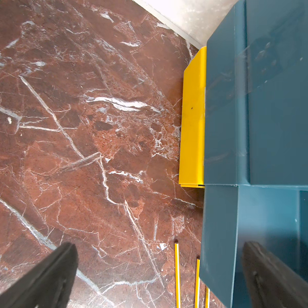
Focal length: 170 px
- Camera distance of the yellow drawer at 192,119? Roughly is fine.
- 27 centimeters
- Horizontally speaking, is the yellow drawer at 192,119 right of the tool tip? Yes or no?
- yes
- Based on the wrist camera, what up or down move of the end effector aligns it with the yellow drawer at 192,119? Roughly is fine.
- up: 1 centimeter
